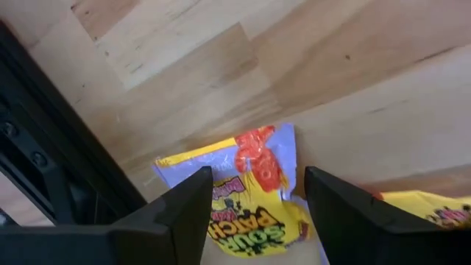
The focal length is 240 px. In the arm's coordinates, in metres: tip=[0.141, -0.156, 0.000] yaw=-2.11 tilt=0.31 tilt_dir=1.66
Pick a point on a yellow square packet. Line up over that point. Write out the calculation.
Yellow square packet: at (250, 199)
Spot straight below the gripper: (259, 176)
Gap right in the picture ≈ -0.003 m
Gap up in the picture ≈ -0.007 m
Picture right, in the arm's axes = (cos(yaw), sin(yaw)) = (cos(-2.11), sin(-2.11)) = (-0.513, -0.858)
Picture up, in the arm's axes = (-sin(yaw), cos(yaw)) = (0.858, -0.513)
Move = gap right × picture right + gap up × picture up = -0.003 × (-0.513, -0.858) + (-0.007) × (0.858, -0.513) = (-0.004, 0.006) m
New position = tip + move = (0.141, -0.156) + (-0.004, 0.006) = (0.137, -0.150) m
Distance to move = √((-0.004)² + 0.006²) = 0.007 m
Lined up already (within 0.02 m)? 0.007 < 0.02, so yes
